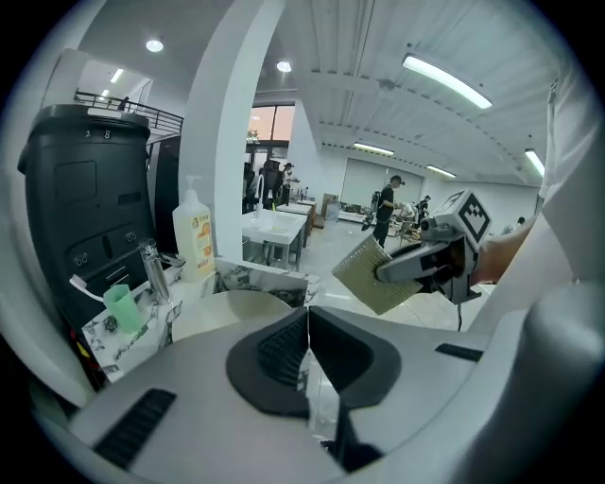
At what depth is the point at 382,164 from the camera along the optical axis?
413.5 cm

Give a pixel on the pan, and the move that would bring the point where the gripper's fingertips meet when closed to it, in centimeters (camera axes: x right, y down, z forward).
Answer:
[232,306], offset (-24.7, 17.3, 31.4)

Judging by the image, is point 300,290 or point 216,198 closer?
point 300,290

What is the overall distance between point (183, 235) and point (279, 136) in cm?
526.5

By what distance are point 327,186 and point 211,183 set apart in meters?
4.624

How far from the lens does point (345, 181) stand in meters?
4.541

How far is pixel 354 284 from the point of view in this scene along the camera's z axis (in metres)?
0.204

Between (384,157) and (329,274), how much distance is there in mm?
4539

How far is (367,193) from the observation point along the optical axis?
14.790 ft

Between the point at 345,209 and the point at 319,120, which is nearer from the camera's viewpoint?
the point at 319,120

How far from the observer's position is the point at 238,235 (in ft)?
2.459

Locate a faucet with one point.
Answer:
(150, 269)

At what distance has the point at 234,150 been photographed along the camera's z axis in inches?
21.72

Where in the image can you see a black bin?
[85, 207]

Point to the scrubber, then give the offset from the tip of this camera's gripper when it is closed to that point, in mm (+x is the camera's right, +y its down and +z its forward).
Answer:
(372, 274), offset (92, -2, 82)

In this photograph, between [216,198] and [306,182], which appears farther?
[306,182]

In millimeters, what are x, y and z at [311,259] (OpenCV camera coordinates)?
(126, 330, 2295)

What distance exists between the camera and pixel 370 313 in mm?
1338

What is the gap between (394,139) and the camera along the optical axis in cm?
306.0

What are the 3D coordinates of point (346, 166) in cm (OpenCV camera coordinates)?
(142.7, -242.0, 439.0)

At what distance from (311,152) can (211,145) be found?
475.8 centimetres
